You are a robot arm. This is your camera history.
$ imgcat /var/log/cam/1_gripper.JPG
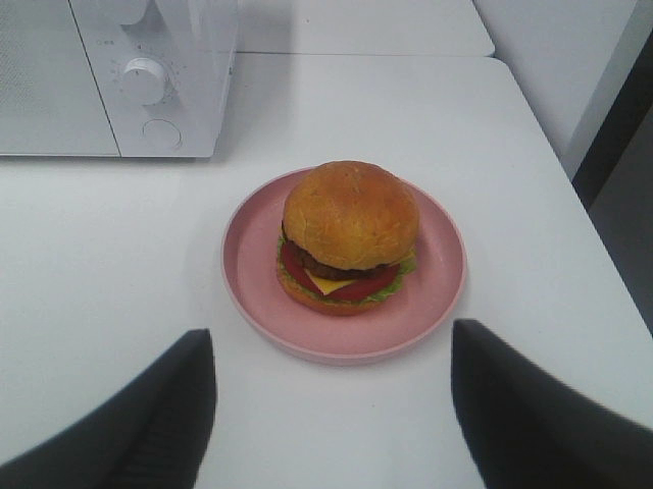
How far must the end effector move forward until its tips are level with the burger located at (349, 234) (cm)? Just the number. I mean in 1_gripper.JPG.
23.6
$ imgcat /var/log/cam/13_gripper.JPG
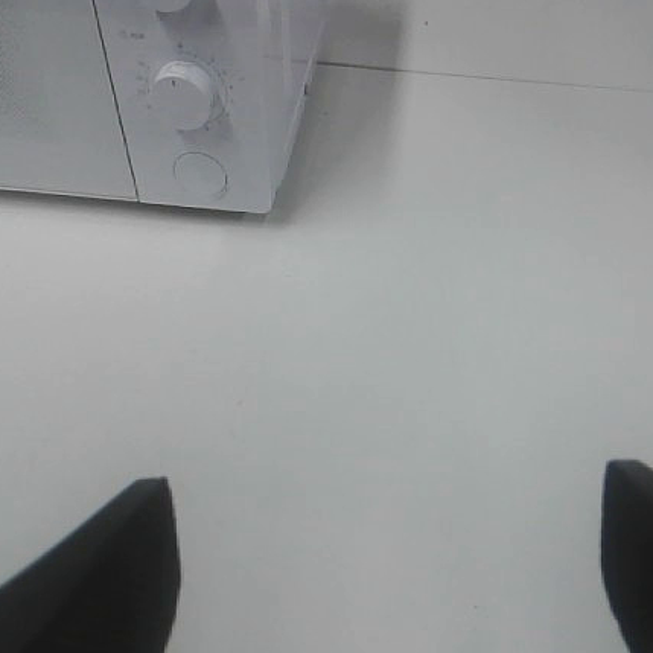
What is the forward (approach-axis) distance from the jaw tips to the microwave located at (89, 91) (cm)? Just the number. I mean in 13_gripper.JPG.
40.0
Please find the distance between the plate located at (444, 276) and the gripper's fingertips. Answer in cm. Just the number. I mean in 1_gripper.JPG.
33.2
